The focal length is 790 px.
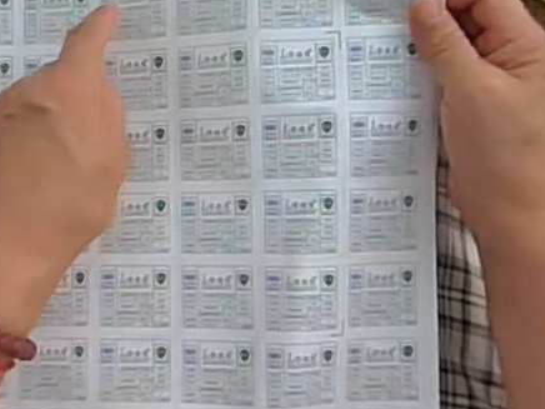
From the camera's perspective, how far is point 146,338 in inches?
16.93

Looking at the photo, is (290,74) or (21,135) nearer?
(21,135)

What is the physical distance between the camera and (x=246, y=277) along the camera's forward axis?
430mm

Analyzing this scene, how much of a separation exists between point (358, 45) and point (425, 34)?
34 mm

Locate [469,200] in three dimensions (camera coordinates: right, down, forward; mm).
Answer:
(95, -2, 422)

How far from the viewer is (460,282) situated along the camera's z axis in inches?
18.90

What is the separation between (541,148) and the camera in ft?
1.323

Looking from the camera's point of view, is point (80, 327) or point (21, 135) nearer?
point (21, 135)

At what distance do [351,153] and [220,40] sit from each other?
92mm

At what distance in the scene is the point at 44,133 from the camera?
34.5 centimetres

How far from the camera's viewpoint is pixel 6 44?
43.2 centimetres

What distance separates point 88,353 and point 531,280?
8.91 inches

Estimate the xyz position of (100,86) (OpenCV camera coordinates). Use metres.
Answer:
(-0.082, -0.056, 0.366)

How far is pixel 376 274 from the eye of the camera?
0.440m

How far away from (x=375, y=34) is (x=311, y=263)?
12.5cm

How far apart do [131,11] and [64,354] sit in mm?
195

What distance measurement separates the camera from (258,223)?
0.430 meters

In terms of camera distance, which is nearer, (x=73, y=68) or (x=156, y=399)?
(x=73, y=68)

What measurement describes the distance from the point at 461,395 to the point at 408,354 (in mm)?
39

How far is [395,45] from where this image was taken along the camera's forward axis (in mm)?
432

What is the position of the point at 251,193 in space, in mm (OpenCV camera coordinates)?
(-12, -6, 431)
